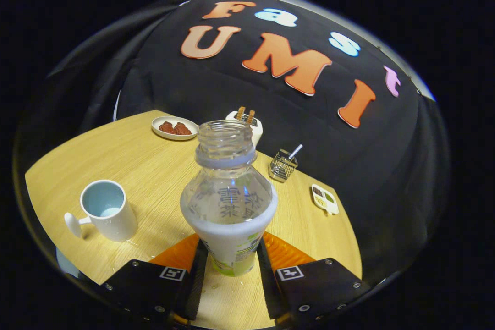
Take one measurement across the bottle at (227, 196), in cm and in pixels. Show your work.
True size ≈ 5.5 cm
Edges: (186, 185), (275, 209)
Size in the image = √((275 - 186)² + (209 - 185)²) = 92 px
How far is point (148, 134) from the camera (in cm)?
47.6
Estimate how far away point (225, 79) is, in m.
0.549
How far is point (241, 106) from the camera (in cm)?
60.5
